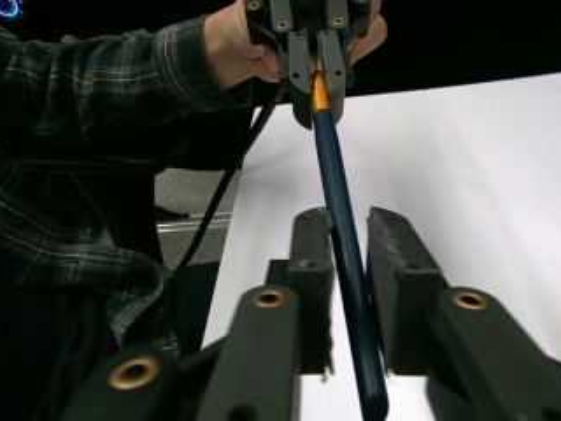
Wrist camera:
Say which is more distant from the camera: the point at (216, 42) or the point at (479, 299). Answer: The point at (216, 42).
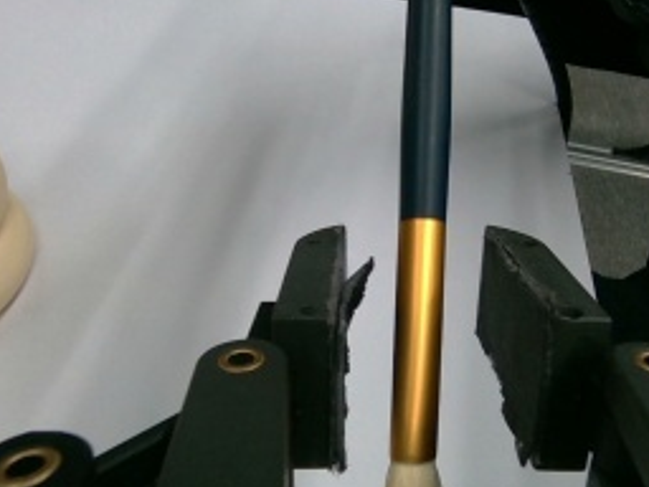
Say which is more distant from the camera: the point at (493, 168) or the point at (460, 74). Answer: The point at (460, 74).
